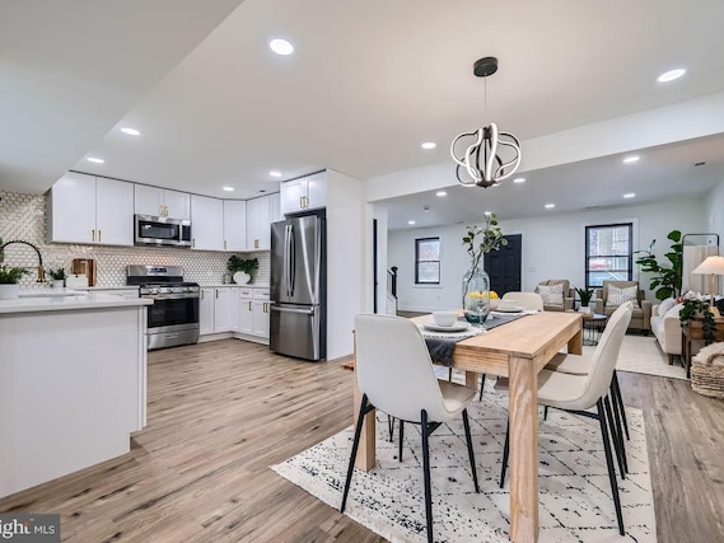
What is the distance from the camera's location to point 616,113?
109 inches

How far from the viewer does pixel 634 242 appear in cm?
660

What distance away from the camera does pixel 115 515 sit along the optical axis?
1.61m

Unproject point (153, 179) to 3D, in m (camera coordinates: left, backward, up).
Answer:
(2.89, -4.92, 1.28)

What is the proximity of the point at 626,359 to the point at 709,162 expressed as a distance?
8.64ft

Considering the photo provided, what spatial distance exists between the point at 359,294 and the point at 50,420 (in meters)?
3.36

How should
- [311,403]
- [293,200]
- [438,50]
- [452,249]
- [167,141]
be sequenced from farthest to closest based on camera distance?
[452,249]
[293,200]
[167,141]
[311,403]
[438,50]

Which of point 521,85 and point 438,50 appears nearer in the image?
point 438,50

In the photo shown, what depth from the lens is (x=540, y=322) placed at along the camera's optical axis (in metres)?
2.15

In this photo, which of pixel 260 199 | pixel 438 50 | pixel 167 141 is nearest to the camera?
pixel 438 50

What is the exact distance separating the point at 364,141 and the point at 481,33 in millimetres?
1750

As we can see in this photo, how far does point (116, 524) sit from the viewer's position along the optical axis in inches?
61.2

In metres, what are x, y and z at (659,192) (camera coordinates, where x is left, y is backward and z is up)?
(-5.07, -5.54, 1.34)

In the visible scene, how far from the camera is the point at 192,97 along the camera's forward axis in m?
2.65

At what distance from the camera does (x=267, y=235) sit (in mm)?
5778

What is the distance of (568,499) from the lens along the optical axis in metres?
1.60

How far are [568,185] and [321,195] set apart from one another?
3738 mm

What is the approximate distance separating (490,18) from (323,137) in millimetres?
1956

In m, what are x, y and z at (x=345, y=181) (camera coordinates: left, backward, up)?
(0.21, -4.61, 1.21)

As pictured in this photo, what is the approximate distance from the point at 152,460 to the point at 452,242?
8416 mm

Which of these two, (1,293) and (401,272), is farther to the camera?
(401,272)

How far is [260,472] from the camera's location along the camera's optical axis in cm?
193

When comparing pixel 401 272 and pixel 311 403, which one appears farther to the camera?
pixel 401 272
